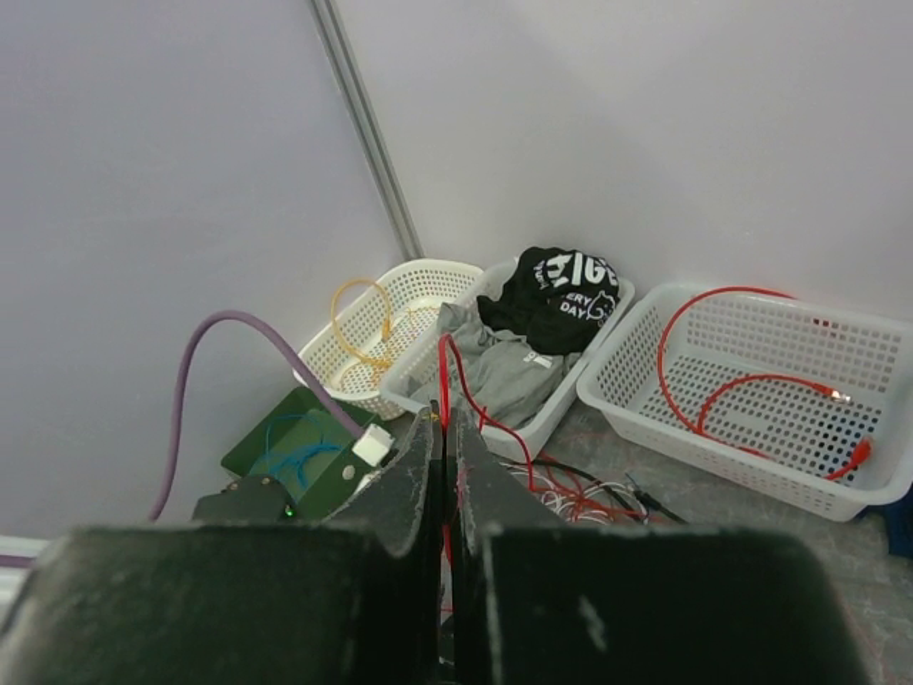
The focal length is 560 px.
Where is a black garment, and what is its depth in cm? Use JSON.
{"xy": [559, 296], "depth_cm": 79.9}
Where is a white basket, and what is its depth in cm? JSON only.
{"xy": [731, 336], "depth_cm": 78.1}
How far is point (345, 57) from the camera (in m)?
0.891
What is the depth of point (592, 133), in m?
0.739
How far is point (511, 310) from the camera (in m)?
0.869
